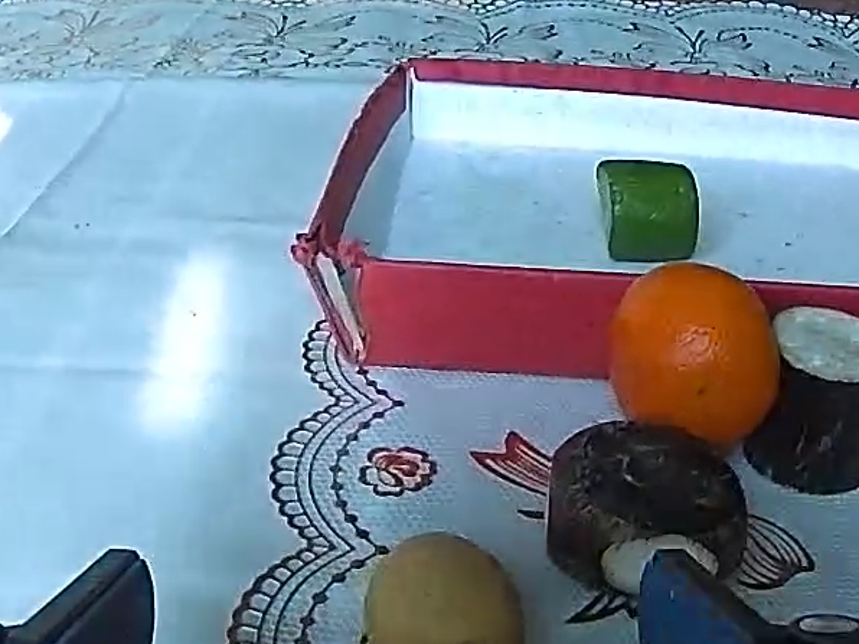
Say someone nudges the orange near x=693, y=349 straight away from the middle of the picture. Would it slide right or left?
Right
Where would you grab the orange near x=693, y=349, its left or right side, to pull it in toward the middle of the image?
Left
